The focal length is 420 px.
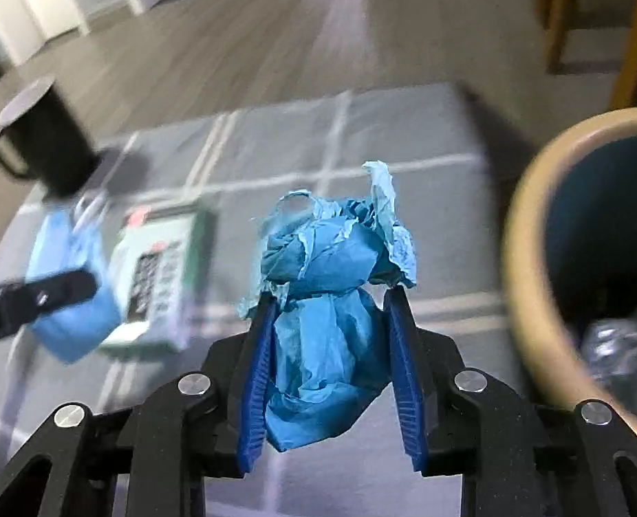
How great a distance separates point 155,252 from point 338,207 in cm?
21.4

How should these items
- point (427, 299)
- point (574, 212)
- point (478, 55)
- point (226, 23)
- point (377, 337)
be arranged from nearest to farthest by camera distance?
point (377, 337) < point (427, 299) < point (574, 212) < point (478, 55) < point (226, 23)

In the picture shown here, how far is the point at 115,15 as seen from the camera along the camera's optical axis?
178.0 cm

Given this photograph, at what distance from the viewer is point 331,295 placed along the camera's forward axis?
0.382 ft

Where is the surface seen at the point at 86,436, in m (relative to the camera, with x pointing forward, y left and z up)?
(0.063, 0.041, -0.033)

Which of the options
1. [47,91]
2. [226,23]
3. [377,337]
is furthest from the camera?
[226,23]

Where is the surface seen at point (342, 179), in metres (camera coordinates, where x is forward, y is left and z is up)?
(0.316, -0.018, 0.060)

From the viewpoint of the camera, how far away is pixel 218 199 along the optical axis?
0.343 metres

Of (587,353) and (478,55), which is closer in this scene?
(587,353)

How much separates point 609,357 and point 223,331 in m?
0.294

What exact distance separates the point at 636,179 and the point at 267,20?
3.921ft

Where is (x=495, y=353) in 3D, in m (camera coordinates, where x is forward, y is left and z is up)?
(0.207, -0.092, -0.052)

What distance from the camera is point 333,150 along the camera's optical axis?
0.337m

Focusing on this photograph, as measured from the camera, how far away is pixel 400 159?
0.310 meters

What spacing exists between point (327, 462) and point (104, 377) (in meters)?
0.166

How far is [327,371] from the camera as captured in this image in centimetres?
10.7

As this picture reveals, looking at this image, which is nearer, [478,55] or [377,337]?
[377,337]

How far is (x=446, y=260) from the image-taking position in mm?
249

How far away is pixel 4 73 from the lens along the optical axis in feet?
7.051

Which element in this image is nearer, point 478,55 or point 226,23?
point 478,55

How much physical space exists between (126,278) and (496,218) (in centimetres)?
26.1

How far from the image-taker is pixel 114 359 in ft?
0.888

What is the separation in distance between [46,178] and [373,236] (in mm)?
417
